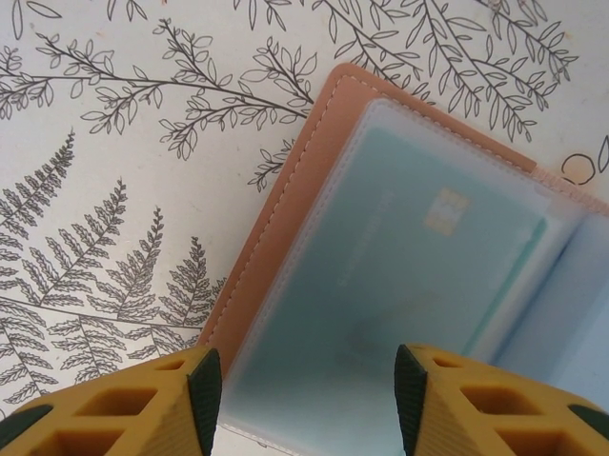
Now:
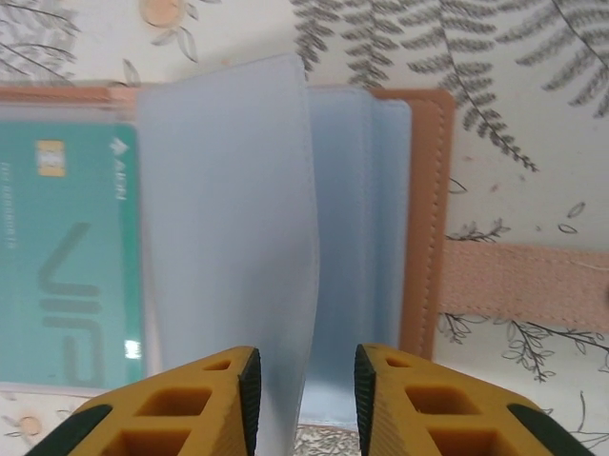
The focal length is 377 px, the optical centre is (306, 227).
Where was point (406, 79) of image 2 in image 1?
out of view
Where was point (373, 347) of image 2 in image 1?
on the gripper
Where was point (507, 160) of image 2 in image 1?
out of view
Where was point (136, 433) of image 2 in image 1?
on the gripper
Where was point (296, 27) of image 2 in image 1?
out of view
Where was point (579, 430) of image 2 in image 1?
out of view
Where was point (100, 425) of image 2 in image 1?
on the gripper
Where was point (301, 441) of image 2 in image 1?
out of view
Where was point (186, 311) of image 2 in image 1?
hidden
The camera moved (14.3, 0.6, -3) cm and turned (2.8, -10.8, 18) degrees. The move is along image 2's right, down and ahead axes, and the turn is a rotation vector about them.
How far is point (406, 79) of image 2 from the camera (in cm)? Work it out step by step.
Match in image 1: out of view, so can't triangulate
Depth: about 10.4 cm
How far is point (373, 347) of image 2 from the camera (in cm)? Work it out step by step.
Match in image 1: it moves with the camera, so can't triangulate
Depth: about 8.8 cm
